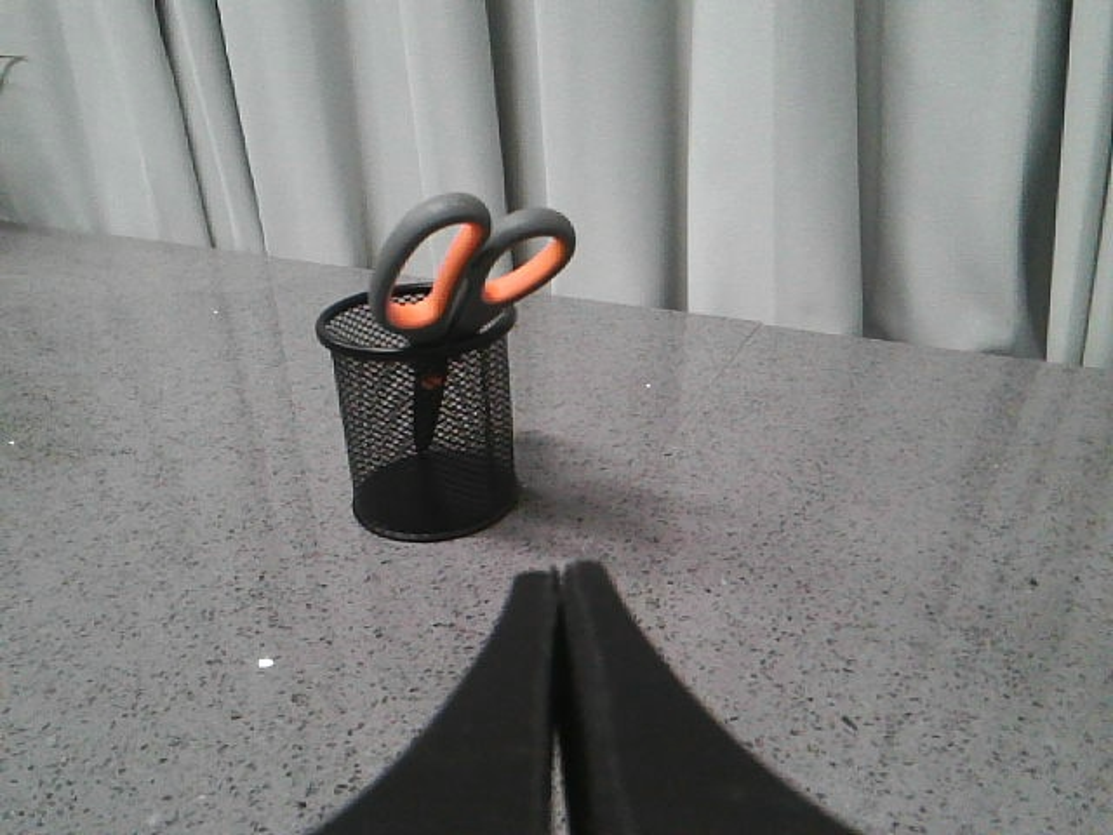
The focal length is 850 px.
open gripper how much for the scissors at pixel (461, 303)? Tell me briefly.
I'd put it at 3.1 in.
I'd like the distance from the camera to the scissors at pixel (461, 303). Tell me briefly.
The scissors at pixel (461, 303) sits about 13.4 in away.
